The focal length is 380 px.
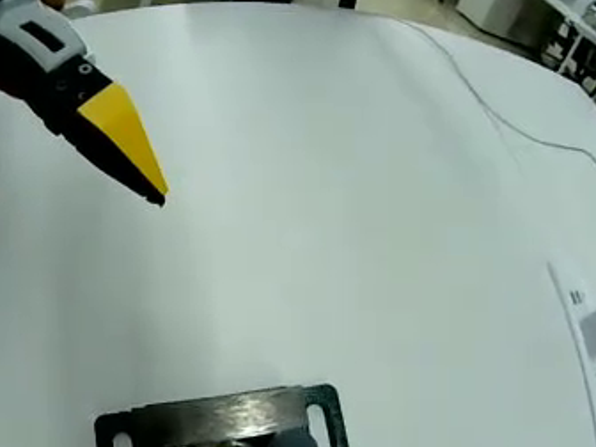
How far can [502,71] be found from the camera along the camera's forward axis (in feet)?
1.81

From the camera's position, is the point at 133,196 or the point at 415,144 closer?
the point at 133,196

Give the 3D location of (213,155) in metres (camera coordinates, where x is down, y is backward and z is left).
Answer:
(-0.055, -0.288, 0.064)

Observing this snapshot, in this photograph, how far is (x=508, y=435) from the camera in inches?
8.30

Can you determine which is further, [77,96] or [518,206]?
[518,206]

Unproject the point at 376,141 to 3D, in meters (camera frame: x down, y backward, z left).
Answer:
(-0.077, -0.341, -0.075)

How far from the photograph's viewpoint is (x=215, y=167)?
282mm

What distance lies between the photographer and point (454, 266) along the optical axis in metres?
0.28

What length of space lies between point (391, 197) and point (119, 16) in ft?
1.37

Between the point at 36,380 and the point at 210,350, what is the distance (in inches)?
4.27

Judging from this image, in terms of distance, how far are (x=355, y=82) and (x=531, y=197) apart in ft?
0.75

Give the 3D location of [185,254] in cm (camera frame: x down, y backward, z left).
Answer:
(1.9, -23.4, 7.2)

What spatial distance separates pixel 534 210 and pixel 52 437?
0.46 meters

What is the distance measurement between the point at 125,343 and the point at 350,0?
2.449ft

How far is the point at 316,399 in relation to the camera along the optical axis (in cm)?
19.5

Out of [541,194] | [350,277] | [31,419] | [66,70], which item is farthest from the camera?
[541,194]

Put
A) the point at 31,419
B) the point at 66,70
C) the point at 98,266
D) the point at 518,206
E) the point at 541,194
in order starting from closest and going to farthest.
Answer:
1. the point at 66,70
2. the point at 31,419
3. the point at 98,266
4. the point at 518,206
5. the point at 541,194

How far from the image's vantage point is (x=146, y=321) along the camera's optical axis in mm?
203

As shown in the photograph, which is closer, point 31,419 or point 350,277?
point 31,419

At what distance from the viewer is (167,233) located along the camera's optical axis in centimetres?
24.1

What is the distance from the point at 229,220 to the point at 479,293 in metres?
0.20

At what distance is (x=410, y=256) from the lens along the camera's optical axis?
274 mm

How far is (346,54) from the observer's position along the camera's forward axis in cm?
43.0
